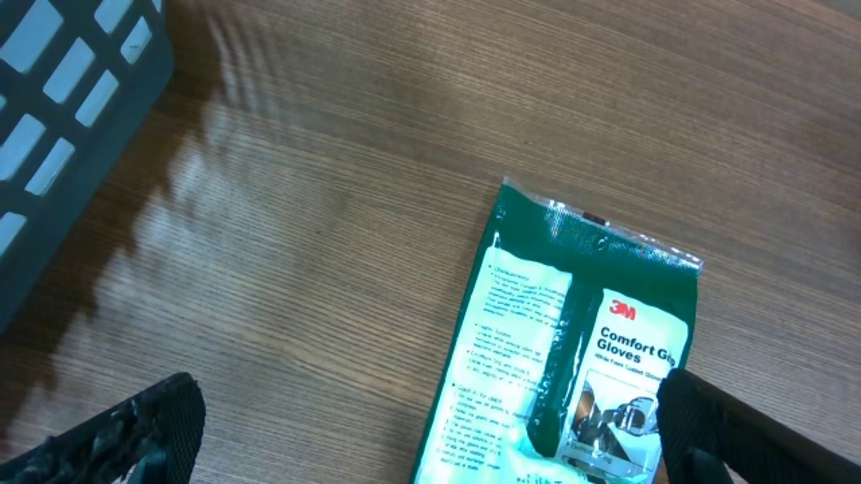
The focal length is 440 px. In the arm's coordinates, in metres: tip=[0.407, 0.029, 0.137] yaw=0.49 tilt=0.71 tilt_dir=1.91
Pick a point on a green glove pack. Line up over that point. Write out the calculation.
Green glove pack: at (575, 330)
Going straight down, the gripper lands at: (395, 369)
Offset right in the picture ≈ 0.097 m
Offset up in the picture ≈ 0.021 m
Picture right, in the arm's axes = (cos(yaw), sin(yaw)) = (cos(0.49), sin(0.49)) = (0.882, 0.471)
Picture up, in the arm's axes = (-sin(yaw), cos(yaw)) = (-0.471, 0.882)
Move = offset right × picture right + offset up × picture up = 0.097 × (0.882, 0.471) + 0.021 × (-0.471, 0.882) = (0.076, 0.064) m
Target = tip + move = (0.407, 0.029) + (0.076, 0.064) = (0.483, 0.093) m
Distance to move = √(0.076² + 0.064²) = 0.099 m
Already lined up (within 0.02 m)? 0.099 ≥ 0.02, so no
